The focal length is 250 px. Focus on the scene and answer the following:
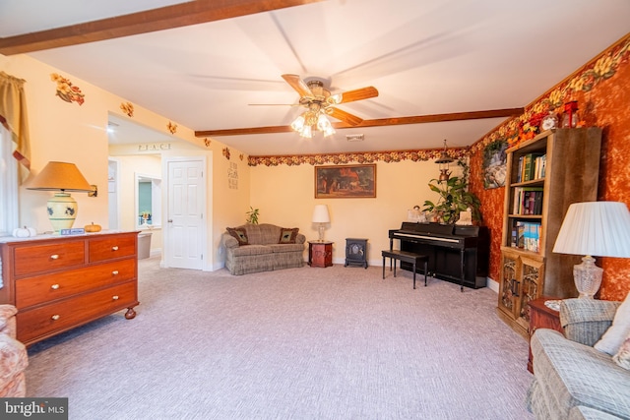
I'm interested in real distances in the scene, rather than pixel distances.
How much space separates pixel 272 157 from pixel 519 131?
445 cm

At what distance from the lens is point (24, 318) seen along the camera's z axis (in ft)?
5.93

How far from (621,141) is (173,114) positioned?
443 cm

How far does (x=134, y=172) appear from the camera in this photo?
566cm

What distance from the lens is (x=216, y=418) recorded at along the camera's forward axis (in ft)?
4.51

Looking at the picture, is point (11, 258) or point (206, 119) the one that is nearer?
point (11, 258)

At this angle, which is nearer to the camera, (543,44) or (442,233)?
(543,44)

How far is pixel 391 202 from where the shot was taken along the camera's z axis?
5.26m

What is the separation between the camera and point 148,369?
1.79m

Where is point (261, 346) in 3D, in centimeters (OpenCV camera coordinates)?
(-44, 113, 210)

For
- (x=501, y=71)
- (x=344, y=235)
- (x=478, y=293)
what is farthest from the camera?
(x=344, y=235)

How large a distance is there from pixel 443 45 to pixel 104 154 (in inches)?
133

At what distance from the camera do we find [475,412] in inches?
55.9

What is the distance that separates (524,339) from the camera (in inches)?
87.4

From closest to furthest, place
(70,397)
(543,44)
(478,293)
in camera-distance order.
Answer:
(70,397) < (543,44) < (478,293)

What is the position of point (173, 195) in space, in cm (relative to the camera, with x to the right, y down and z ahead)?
(-263, -27, 472)

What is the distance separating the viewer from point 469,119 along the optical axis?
3.25m

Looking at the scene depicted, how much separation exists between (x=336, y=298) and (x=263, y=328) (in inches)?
44.6

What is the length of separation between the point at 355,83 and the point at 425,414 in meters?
2.56

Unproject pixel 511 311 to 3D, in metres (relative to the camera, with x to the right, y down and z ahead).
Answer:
(1.94, 1.00, 2.51)

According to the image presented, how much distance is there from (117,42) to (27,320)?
213 cm

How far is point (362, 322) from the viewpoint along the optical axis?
2574mm

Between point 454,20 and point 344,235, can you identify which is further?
point 344,235
